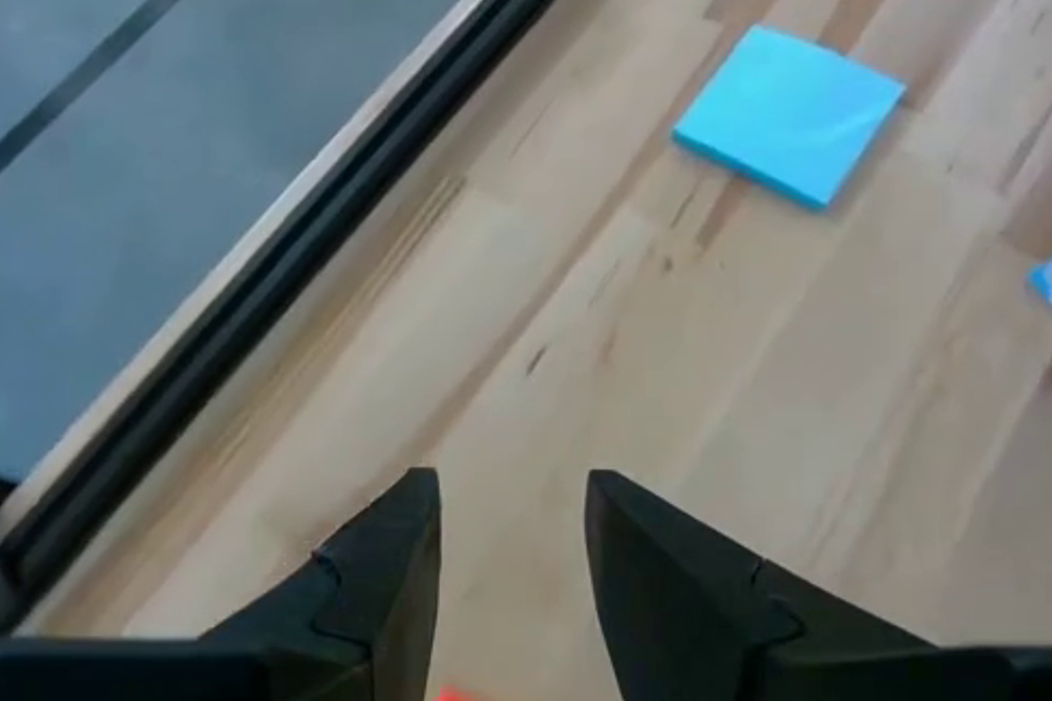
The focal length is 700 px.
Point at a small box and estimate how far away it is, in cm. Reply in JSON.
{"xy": [786, 115], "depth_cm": 32.8}
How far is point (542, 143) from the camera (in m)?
0.344
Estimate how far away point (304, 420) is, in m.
0.307
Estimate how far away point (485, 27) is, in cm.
36.4
